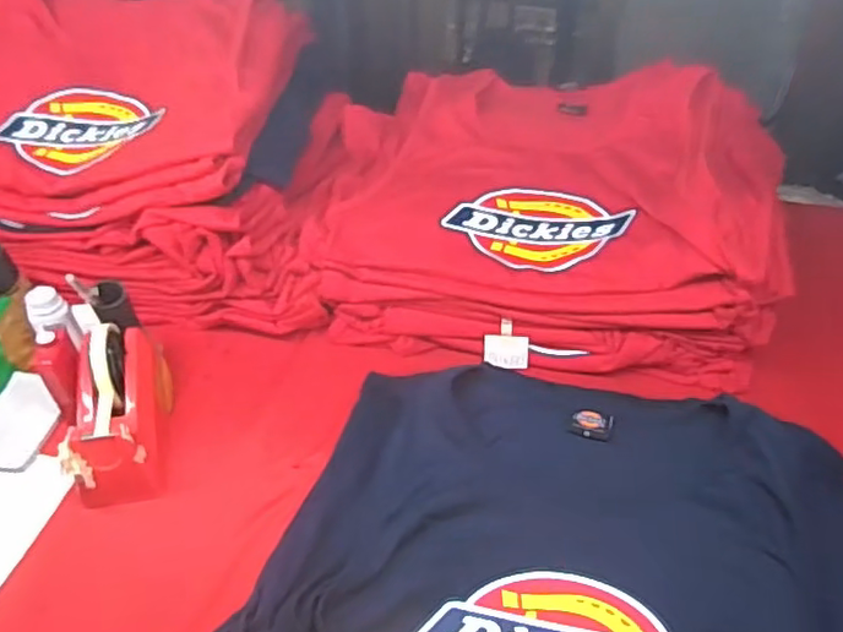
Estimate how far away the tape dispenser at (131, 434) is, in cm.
74.2
